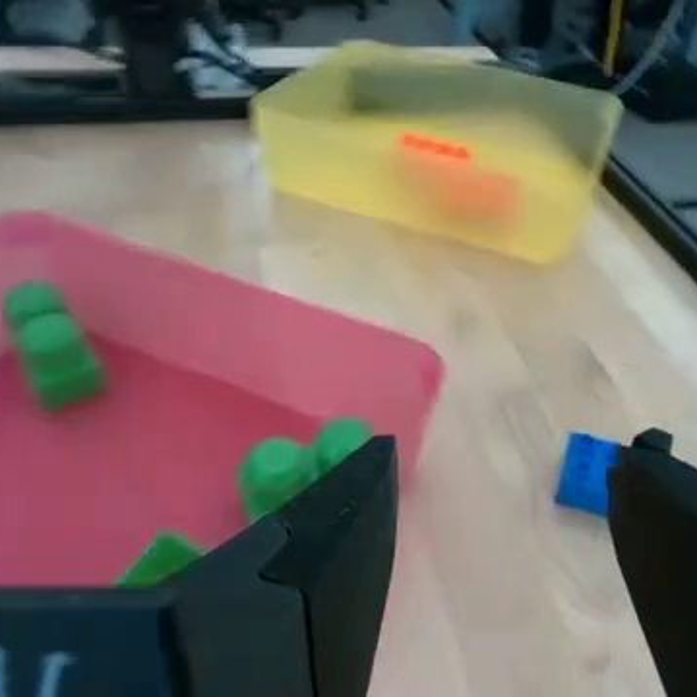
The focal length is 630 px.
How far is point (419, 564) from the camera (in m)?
0.276
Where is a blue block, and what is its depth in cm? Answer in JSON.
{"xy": [587, 452], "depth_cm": 30.4}
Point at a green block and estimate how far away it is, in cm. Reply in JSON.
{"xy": [277, 473], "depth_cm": 25.8}
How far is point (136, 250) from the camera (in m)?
0.312
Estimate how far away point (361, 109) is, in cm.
60.2
